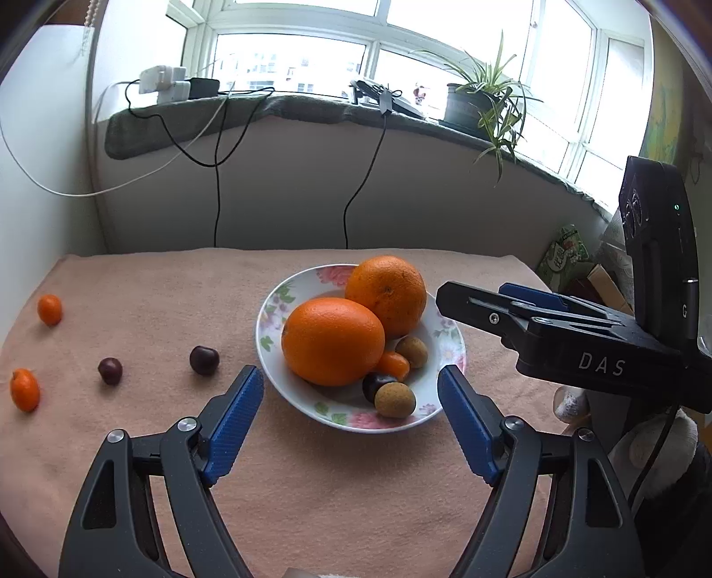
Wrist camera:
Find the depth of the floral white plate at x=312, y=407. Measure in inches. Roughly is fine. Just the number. 7
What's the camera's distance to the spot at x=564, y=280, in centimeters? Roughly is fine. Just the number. 66
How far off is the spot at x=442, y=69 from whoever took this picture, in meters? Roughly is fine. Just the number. 0.90
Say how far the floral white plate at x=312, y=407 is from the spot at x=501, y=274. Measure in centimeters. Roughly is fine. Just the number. 39
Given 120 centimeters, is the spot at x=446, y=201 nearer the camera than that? Yes
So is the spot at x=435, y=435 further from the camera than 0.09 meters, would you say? Yes
